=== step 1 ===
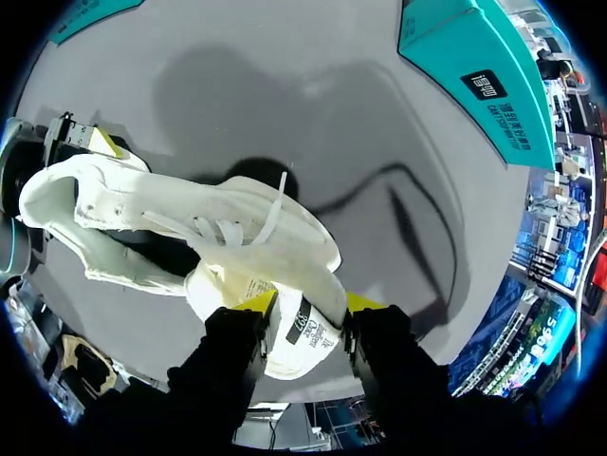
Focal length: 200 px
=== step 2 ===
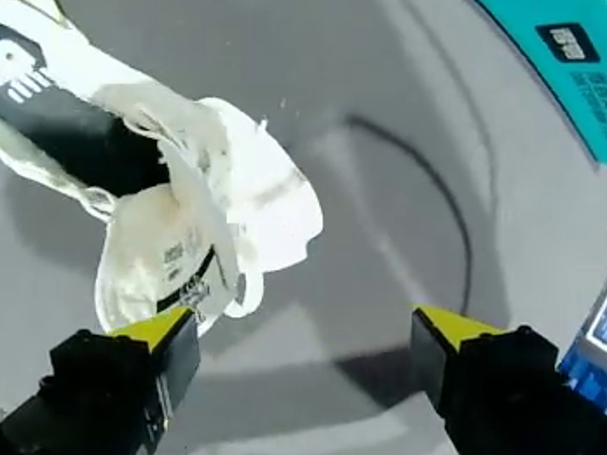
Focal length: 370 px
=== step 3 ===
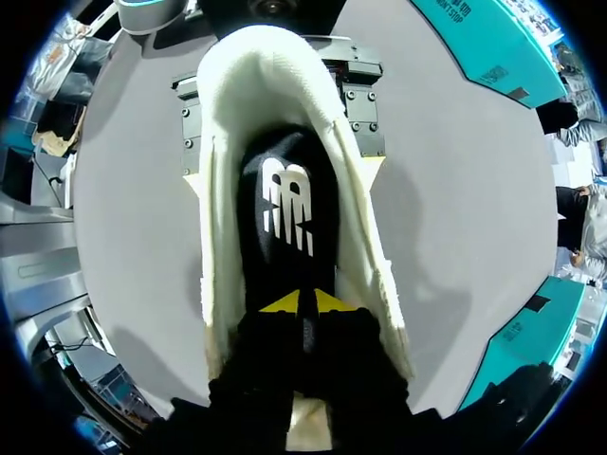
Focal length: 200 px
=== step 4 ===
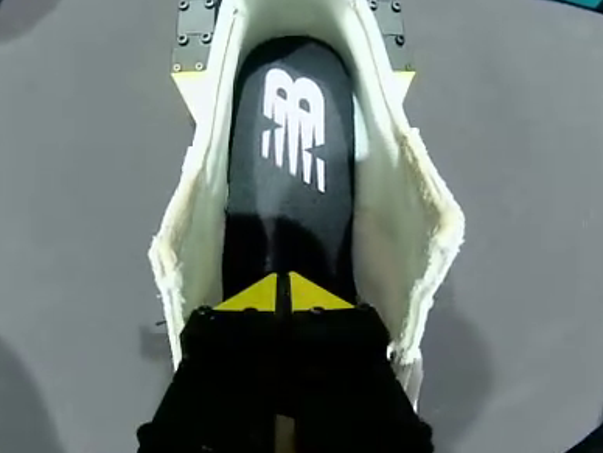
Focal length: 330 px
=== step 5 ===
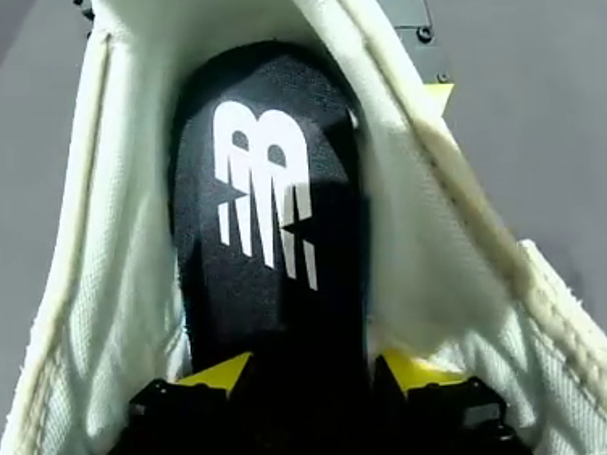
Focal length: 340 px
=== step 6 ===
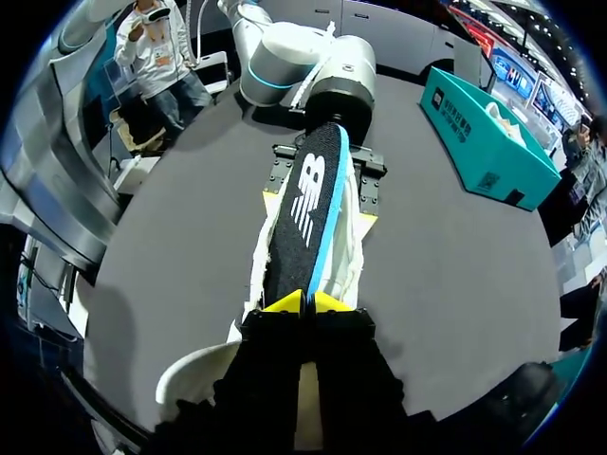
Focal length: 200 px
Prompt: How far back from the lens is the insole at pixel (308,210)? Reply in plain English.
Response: Close to 13.1 cm.

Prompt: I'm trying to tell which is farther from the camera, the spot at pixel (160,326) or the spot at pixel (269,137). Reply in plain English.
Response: The spot at pixel (269,137) is further.

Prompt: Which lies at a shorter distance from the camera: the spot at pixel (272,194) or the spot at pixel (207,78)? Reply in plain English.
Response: That would be the spot at pixel (272,194).

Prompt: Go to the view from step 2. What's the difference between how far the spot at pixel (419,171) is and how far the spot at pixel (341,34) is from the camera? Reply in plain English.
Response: 6.1 cm.

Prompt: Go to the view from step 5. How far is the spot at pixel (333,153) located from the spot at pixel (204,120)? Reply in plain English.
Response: I'd say 4.1 cm.

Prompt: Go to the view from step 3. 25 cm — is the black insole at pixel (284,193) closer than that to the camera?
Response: yep

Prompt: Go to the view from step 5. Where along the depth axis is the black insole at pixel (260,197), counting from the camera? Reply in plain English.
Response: It's about 10.1 cm away.

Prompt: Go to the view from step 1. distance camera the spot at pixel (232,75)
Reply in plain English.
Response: 15.1 cm.

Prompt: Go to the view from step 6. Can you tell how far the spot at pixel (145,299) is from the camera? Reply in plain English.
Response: Somewhere near 18.3 cm.

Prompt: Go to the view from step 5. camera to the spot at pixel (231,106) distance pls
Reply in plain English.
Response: 9.7 cm from the camera.

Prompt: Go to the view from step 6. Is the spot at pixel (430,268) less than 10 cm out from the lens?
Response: nope

